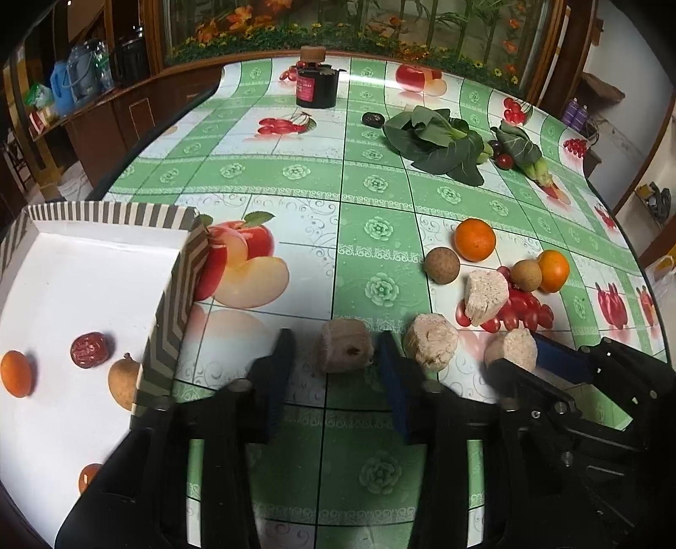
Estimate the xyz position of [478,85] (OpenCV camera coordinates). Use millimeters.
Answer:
(248, -332, 309)

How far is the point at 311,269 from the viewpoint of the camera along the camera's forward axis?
0.504ft

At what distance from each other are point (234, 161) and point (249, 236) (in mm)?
101

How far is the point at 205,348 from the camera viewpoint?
4.74 inches

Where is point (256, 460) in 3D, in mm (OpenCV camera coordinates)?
(-36, 84, 93)

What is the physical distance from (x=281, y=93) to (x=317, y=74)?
10.6cm

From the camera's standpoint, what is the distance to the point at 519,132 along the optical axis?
261 mm

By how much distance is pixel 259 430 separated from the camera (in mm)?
63

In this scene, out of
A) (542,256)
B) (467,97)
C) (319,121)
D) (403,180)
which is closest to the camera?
(542,256)

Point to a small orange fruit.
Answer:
(16, 374)

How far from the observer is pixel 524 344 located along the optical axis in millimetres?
115

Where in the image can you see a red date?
(88, 349)

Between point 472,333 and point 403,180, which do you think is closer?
point 472,333

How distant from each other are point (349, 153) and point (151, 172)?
0.20m

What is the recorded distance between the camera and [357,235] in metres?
0.17

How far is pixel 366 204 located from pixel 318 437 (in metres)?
0.16

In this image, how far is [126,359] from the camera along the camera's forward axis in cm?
8.9

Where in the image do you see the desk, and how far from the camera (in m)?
[380,199], 0.195 m

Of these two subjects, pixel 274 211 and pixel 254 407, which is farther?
pixel 274 211

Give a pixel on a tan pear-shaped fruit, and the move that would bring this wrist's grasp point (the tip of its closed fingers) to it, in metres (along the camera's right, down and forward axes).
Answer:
[123,376], offset (-0.094, 0.010, -0.050)

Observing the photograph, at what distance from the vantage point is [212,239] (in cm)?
16.0
